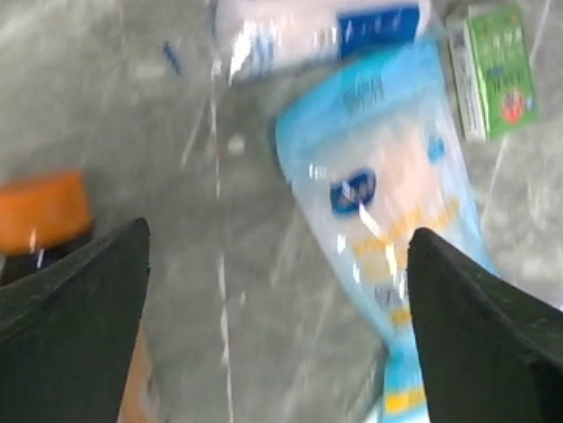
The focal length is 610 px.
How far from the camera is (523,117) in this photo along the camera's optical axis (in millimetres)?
280

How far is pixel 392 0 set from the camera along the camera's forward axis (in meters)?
0.219

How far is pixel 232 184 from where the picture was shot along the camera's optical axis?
237 millimetres

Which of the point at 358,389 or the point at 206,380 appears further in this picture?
the point at 358,389

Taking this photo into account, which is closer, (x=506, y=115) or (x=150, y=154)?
(x=150, y=154)

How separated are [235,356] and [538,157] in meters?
0.188

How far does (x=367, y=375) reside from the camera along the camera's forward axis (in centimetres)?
28.5

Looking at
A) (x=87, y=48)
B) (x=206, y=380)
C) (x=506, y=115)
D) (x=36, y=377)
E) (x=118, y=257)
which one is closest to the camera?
(x=36, y=377)

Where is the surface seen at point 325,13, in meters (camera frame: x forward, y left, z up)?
(0.209, -0.016, 0.070)

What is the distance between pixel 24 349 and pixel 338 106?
0.179 m

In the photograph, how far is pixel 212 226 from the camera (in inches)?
9.29

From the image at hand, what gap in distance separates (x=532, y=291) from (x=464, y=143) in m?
0.099

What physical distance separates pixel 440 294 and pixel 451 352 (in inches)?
0.46

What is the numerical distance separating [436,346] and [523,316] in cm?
3.2

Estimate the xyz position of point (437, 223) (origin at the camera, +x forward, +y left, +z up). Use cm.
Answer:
(27.3, -7.0, -0.5)

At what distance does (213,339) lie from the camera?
245 millimetres

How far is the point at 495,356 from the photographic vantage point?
0.085m

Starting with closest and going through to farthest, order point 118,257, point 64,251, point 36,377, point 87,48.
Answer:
point 36,377
point 118,257
point 64,251
point 87,48

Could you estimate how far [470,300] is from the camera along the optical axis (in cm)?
9.7

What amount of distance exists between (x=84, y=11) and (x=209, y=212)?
84mm

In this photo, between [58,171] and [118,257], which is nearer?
[118,257]

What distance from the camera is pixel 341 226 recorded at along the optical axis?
251mm

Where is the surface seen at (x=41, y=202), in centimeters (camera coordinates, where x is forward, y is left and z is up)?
(17.4, 6.8, 0.3)
